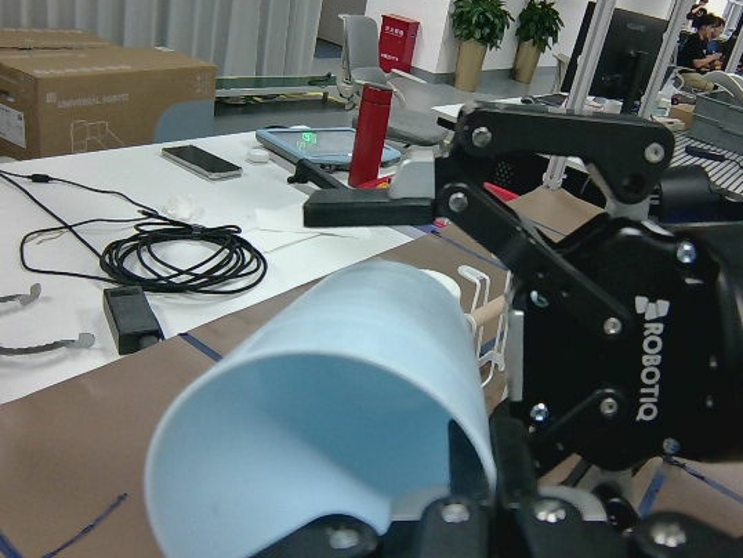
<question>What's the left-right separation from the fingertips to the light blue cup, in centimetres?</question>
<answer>left by 4.8 cm</answer>
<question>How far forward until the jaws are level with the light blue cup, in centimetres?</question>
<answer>2.7 cm</answer>
